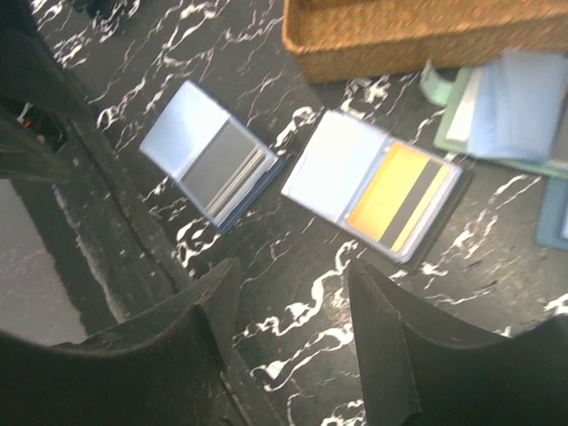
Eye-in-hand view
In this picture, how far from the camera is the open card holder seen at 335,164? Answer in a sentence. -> From the viewpoint of this photo, the open card holder seen at 335,164 is 0.369m away.
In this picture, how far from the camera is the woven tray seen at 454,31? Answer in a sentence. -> From the viewpoint of this photo, the woven tray seen at 454,31 is 0.292m away.
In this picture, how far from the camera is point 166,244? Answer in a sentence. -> From the viewpoint of this photo, point 166,244 is 0.445m away.
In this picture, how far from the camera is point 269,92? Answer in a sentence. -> From the viewpoint of this photo, point 269,92 is 0.420m away.
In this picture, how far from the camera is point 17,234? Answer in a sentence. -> From the viewpoint of this photo, point 17,234 is 0.537m away.
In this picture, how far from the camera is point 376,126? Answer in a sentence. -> From the viewpoint of this photo, point 376,126 is 0.369m away.
